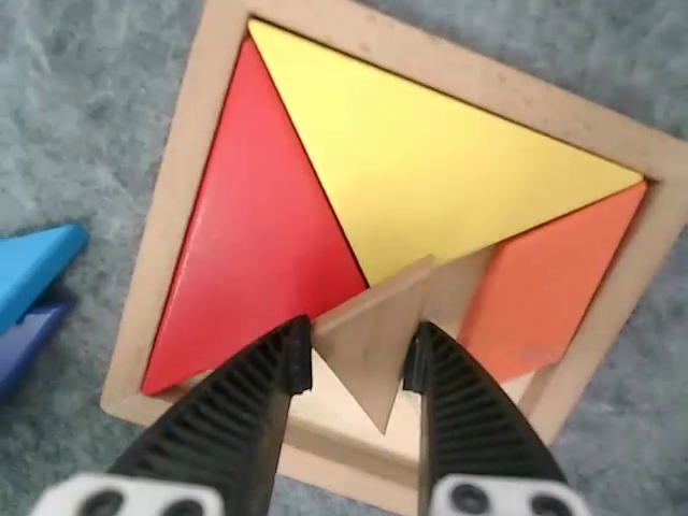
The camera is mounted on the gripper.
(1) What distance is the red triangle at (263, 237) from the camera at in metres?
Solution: About 0.130 metres from the camera.
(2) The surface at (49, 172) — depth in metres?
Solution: That's 0.136 metres.
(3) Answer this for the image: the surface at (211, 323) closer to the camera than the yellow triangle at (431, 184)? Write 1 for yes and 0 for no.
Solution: 0
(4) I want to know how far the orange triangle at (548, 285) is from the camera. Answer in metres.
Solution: Close to 0.124 metres.
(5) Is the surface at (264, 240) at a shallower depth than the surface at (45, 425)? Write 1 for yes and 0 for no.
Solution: 1
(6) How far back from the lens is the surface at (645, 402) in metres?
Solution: Maybe 0.144 metres.
